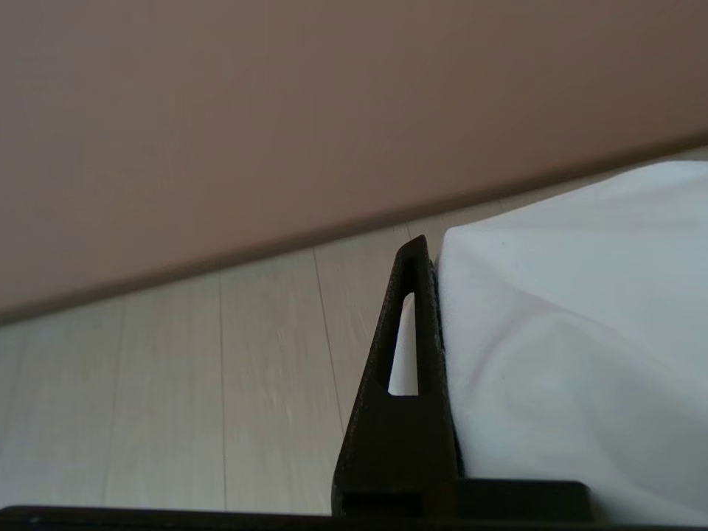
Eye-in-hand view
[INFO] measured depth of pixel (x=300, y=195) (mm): 850
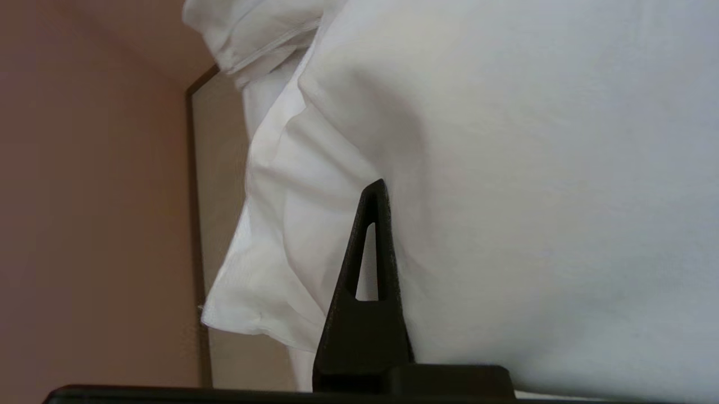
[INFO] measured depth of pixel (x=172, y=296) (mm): 1182
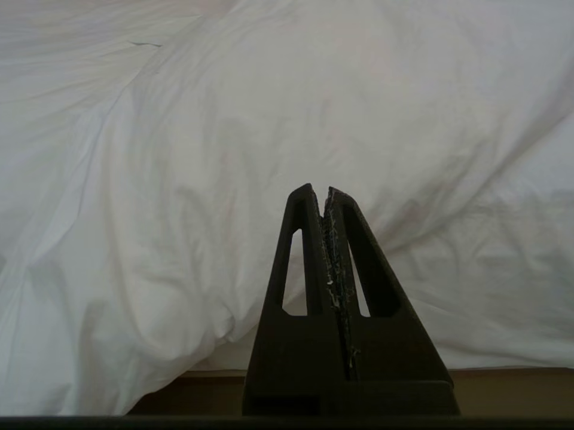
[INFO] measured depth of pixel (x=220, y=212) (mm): 287
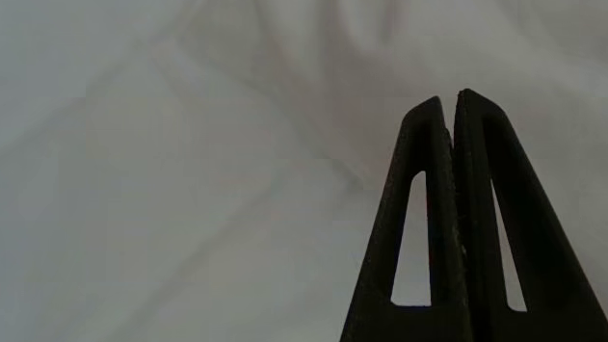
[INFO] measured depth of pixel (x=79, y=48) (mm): 326
